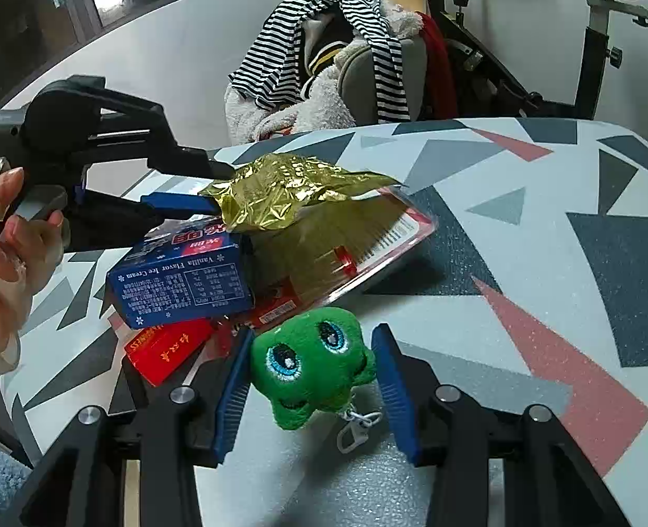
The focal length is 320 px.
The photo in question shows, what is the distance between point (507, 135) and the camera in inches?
13.08

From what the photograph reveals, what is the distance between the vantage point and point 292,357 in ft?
0.367

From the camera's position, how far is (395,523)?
95 millimetres

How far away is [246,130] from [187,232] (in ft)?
2.604

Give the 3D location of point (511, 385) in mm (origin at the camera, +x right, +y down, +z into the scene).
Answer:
(89, 58, 126)

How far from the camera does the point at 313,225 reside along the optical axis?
186 millimetres

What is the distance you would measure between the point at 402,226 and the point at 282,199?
7.4 cm

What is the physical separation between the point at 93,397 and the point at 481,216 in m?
0.332

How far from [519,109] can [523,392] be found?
74.4 centimetres

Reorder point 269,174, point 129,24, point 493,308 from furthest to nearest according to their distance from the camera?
point 129,24 > point 269,174 > point 493,308

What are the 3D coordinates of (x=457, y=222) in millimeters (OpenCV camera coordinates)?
(103, -31, 231)

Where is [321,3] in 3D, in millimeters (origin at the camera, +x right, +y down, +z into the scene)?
(0, -649, 610)

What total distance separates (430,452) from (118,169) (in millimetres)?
1257

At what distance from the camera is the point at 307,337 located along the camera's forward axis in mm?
113

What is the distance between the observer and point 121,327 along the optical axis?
19.7 cm

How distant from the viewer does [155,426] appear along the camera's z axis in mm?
64

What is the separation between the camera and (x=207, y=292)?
170 millimetres

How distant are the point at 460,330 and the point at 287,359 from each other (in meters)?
0.099

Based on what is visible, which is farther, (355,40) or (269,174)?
(355,40)

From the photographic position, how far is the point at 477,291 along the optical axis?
0.176m

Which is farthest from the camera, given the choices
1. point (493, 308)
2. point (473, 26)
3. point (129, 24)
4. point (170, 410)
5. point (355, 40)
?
point (473, 26)

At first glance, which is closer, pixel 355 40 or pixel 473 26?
pixel 355 40
